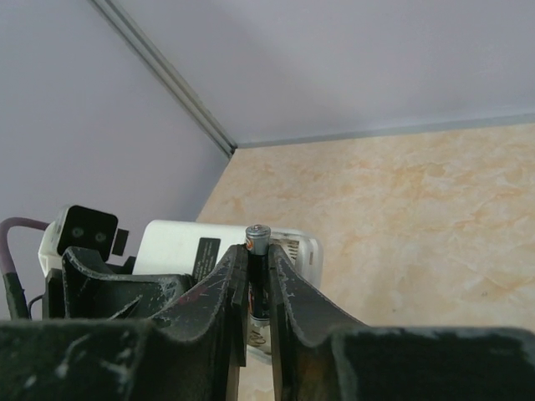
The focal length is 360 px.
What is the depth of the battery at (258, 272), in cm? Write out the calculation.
Real size ≈ 4.0 cm
Endpoints: (258, 224), (258, 325)
Size in pixels = 325 − 224 = 101 px
Depth = focal length × real size / size in pixels = 360 × 4.0 / 101 = 14.3 cm
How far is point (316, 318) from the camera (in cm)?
7.6
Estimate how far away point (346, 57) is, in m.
0.57
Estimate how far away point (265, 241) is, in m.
0.14
